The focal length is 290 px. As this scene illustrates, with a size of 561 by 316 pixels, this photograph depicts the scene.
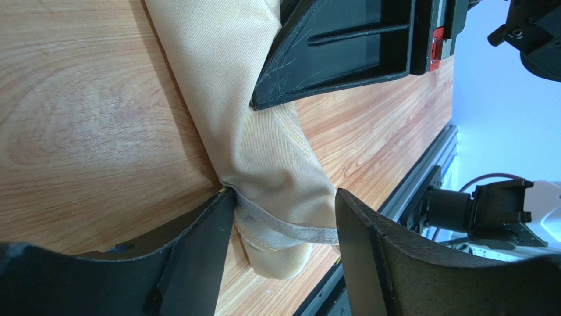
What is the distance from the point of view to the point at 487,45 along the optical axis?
1.875 ft

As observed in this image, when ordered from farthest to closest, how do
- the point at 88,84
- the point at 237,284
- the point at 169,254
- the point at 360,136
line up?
the point at 360,136, the point at 237,284, the point at 88,84, the point at 169,254

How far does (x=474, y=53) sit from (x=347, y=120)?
1.702 ft

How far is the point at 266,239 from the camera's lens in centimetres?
14.9

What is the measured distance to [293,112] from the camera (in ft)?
0.474

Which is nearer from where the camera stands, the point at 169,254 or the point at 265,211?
the point at 169,254

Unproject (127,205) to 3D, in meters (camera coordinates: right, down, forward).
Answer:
(-0.063, 0.018, 0.114)

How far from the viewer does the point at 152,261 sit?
6.1 centimetres

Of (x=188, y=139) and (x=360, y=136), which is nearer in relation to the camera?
(x=188, y=139)

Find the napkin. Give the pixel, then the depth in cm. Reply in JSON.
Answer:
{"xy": [257, 138], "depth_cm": 13.2}

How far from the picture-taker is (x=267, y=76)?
0.124m

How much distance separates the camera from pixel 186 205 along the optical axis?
13.5 centimetres

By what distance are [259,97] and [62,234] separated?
90mm

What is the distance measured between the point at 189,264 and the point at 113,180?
5.1 cm

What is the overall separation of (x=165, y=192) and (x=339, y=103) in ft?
0.523

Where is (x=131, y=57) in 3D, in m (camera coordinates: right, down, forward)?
(-0.059, -0.040, 0.109)

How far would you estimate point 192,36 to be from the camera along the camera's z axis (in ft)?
0.366

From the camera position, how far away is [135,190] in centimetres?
11.6
